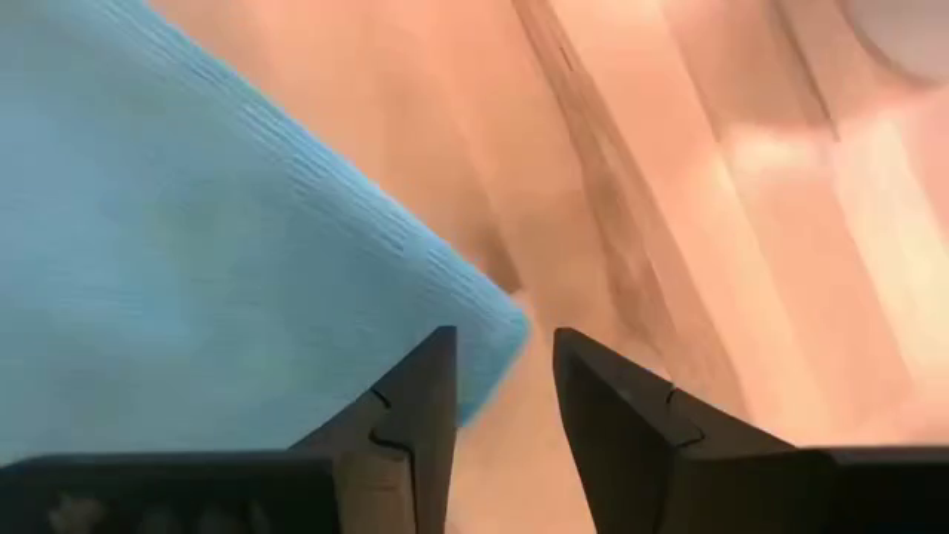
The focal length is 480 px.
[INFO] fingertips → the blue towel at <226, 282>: 7.6 cm.
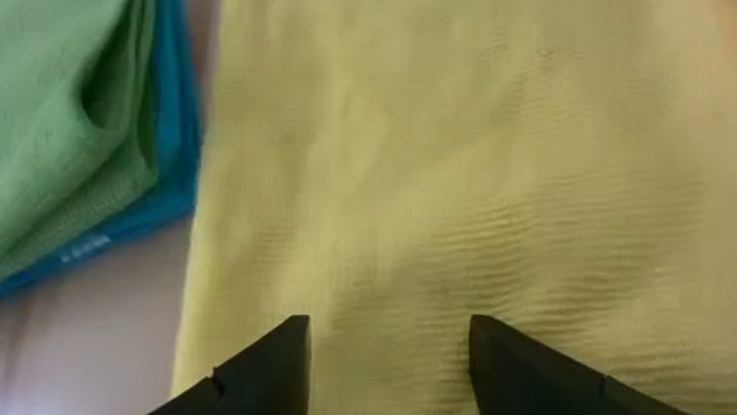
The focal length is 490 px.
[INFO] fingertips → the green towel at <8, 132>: 14.9 cm.
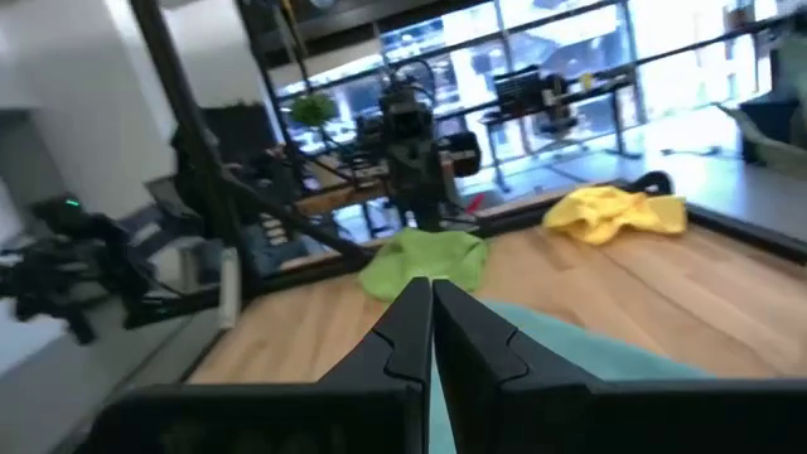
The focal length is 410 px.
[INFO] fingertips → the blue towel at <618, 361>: 32.3 cm.
